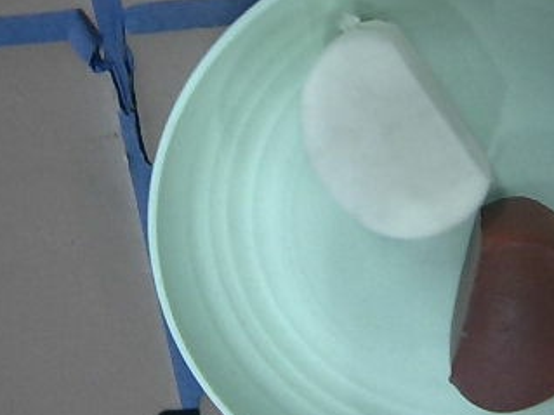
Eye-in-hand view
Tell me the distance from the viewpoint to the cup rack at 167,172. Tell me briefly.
No cup rack in view, so I can't say.

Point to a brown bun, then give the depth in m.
527,303, 0.228 metres

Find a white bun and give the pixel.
389,150

